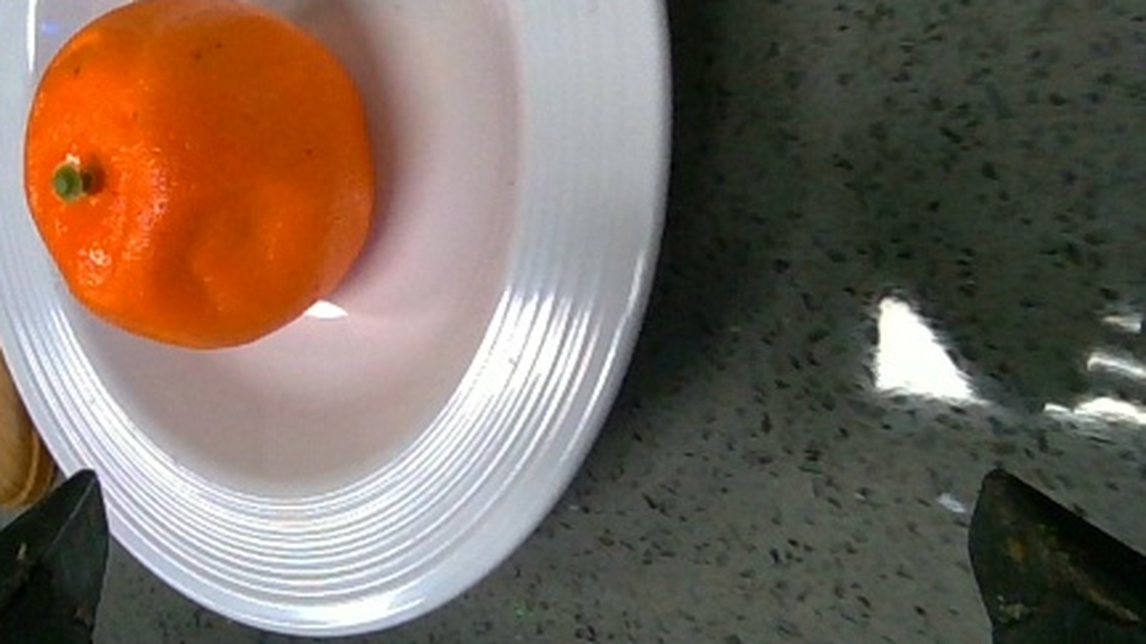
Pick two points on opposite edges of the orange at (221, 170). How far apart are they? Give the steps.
Real size ≈ 7.3 cm
Edge pixels: (25, 170), (372, 170)
Apparent size = 372 - 25 = 347 px
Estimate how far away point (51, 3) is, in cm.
26.8
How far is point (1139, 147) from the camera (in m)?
0.145
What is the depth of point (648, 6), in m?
0.156
